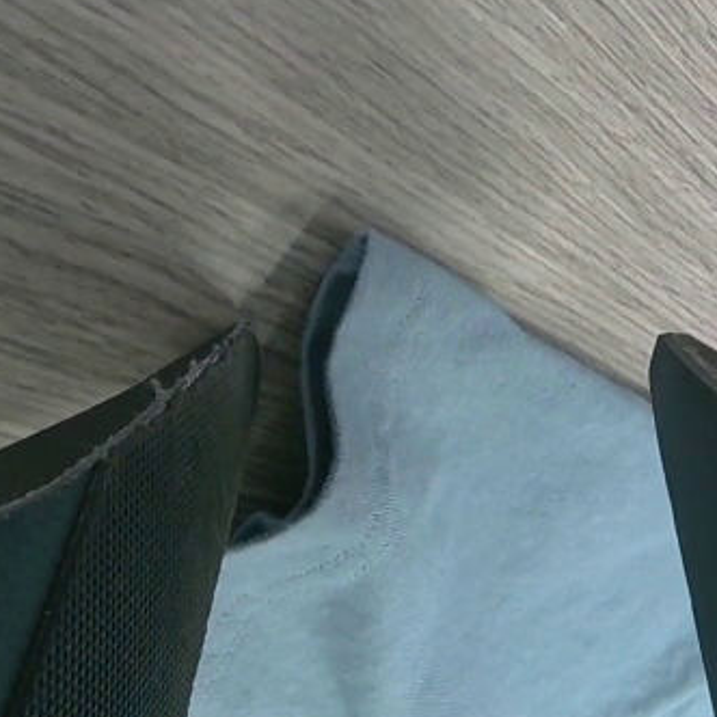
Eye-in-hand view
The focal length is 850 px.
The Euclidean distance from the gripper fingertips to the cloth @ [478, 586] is 9.0 cm.
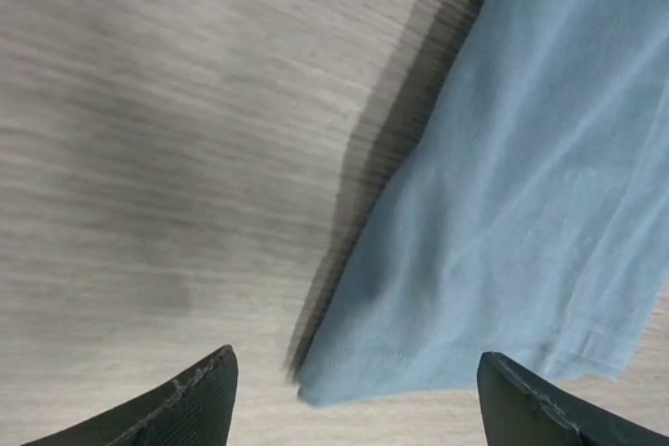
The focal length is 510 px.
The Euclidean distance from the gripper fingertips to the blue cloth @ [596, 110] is 14.3 cm.
